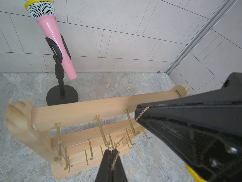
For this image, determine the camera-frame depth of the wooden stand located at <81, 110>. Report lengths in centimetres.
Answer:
10.1 centimetres
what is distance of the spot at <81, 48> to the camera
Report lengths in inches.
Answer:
16.8 inches
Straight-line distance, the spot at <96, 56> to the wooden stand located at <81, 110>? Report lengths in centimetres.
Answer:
42.5 centimetres
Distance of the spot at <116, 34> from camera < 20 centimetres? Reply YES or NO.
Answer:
NO
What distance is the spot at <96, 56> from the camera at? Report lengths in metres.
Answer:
0.482 metres
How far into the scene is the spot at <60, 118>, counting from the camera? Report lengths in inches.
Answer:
3.5 inches
